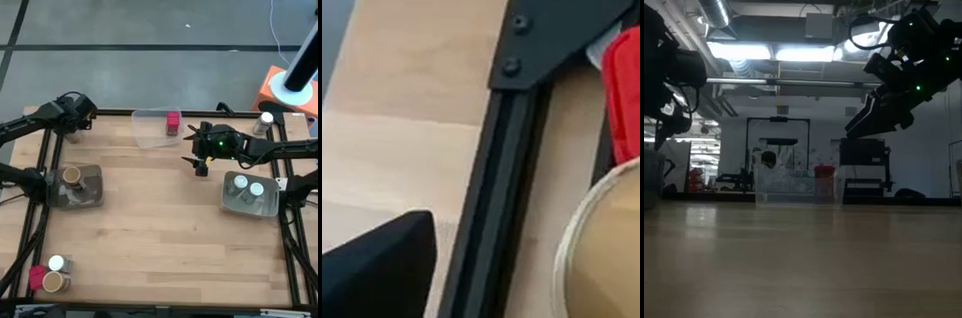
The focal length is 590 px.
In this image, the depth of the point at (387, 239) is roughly 9.6cm.
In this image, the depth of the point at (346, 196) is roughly 31.6cm.
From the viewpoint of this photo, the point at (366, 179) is 31.2cm away.
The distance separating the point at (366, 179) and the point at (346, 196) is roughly 1.4cm.
